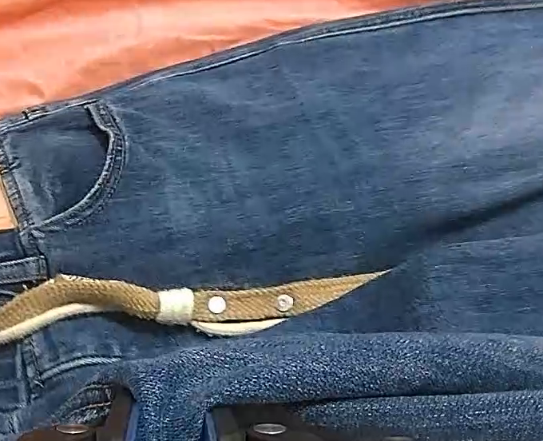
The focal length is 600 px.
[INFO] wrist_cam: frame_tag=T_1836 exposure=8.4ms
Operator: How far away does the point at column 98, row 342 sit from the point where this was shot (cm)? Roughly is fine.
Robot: 25 centimeters.
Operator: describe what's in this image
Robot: Blue denim jeans lie on an orange surface with a tan and cream cord across them, and dark gripper parts show at the bottom edge.
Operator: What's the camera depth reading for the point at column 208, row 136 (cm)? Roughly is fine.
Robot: 34 centimeters.
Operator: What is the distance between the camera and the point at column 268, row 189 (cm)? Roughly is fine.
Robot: 32 centimeters.
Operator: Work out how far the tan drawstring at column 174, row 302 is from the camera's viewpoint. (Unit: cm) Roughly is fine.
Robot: 26 centimeters.
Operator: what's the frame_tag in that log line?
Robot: T_1836
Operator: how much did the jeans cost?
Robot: can't tell from the photo
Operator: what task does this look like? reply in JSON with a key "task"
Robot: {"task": "handling or folding a pair of jeans"}
